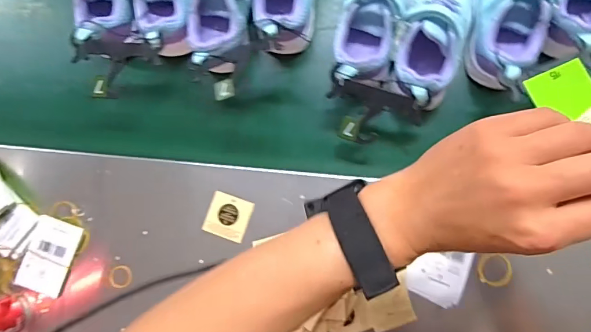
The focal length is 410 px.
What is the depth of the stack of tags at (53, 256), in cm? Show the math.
Edges: (62, 220), (35, 292)
True size ≈ 8.4 cm
Size in the image = √((62 - 35)² + (292 - 220)²) = 77 px
Distance from the camera = focal length · true size / size in the image = 410 · 8.4 / 77 = 44.7 cm
